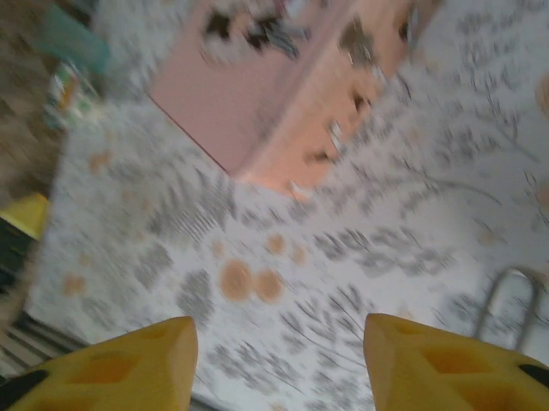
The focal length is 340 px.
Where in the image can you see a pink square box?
(274,94)

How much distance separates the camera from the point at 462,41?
0.802 feet

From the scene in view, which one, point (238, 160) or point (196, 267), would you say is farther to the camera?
point (196, 267)

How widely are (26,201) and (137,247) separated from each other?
158 millimetres

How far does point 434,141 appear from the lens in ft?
0.793

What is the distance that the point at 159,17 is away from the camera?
1.746 ft

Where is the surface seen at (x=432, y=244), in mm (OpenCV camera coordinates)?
(107, 27, 228)

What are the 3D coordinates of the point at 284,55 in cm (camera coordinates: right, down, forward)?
(0.5, -10.4, 23.0)

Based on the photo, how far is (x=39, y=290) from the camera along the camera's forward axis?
59.1 centimetres

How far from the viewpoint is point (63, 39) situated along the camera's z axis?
0.553 meters

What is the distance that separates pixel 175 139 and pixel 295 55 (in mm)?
256

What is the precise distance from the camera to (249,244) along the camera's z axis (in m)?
0.325

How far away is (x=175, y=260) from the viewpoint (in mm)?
385

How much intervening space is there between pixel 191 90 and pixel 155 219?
19.8cm

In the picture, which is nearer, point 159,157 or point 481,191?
point 481,191

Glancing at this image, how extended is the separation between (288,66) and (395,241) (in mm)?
145

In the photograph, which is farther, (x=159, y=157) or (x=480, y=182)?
(x=159, y=157)

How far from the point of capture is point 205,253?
1.176 feet
